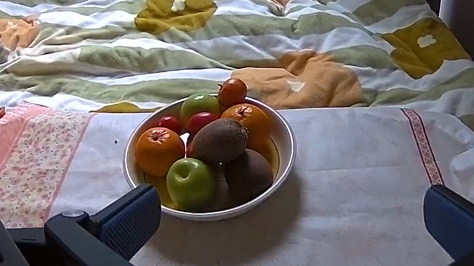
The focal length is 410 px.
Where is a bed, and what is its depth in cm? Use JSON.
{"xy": [173, 28], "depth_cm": 107.1}
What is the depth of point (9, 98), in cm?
89.2
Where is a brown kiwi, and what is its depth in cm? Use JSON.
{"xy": [220, 139], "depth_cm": 41.5}
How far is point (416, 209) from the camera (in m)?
0.425
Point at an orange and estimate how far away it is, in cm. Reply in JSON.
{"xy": [159, 150], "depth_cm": 43.7}
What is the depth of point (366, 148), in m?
0.505
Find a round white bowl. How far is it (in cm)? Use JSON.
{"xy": [286, 138], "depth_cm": 47.9}
